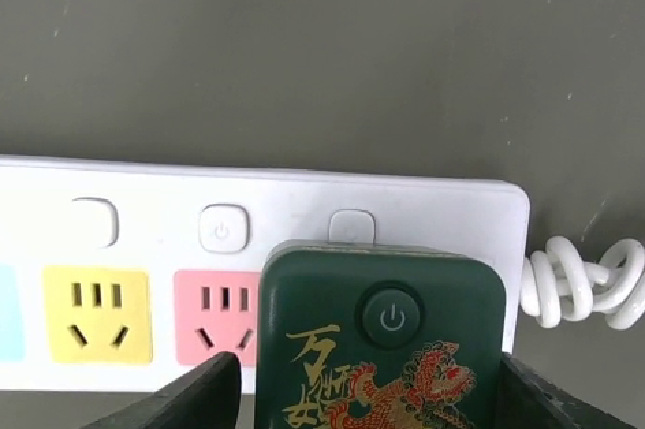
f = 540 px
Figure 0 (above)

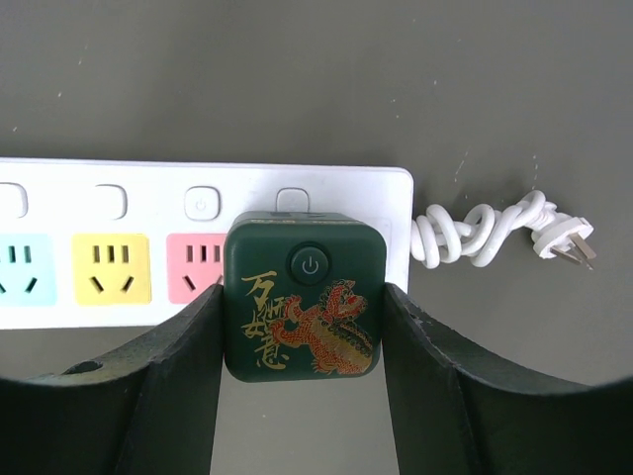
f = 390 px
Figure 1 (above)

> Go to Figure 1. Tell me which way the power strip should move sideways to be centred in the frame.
right
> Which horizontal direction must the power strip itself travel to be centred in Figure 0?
right
